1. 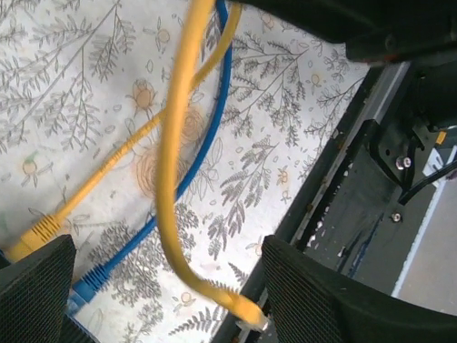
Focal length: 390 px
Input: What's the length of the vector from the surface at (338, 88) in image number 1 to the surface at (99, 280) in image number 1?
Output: 27.5 centimeters.
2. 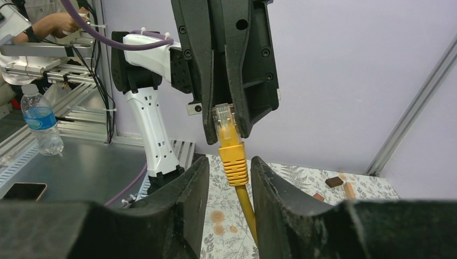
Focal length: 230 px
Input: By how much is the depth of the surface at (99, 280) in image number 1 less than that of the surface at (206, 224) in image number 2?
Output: 37.7 centimeters.
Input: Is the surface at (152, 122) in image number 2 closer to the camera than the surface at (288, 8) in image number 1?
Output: No.
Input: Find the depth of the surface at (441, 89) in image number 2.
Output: 71.0 centimeters.
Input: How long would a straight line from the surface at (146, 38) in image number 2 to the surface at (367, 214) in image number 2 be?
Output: 45.1 centimeters.
